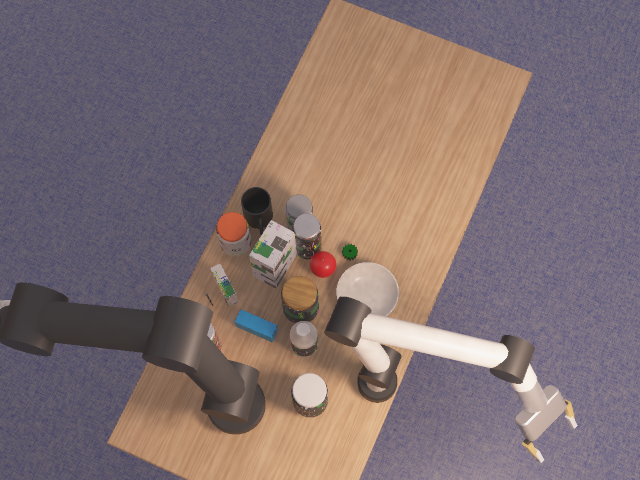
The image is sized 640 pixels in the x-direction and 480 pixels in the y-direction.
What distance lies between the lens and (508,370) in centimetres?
220.7

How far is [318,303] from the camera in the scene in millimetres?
2590

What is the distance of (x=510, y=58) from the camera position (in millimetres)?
3729

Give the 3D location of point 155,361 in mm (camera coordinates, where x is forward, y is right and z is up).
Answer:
(1996, -294, -217)

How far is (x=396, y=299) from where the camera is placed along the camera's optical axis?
2.613 metres

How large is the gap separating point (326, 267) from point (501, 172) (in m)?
1.164

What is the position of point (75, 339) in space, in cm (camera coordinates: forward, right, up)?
(204.4, -44.7, -18.2)

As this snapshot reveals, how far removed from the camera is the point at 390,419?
333.5 centimetres

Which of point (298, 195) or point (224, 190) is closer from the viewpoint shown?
point (298, 195)

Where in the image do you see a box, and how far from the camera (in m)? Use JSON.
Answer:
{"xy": [224, 285], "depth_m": 2.584}

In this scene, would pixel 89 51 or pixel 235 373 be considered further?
pixel 89 51

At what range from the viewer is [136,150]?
11.915 feet

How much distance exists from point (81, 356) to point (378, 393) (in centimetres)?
122.3

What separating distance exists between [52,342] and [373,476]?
1.457 metres

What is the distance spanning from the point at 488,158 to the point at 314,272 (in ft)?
1.734

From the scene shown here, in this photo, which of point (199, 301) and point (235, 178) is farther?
point (235, 178)

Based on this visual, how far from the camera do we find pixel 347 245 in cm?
267.1

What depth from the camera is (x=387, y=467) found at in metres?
3.289
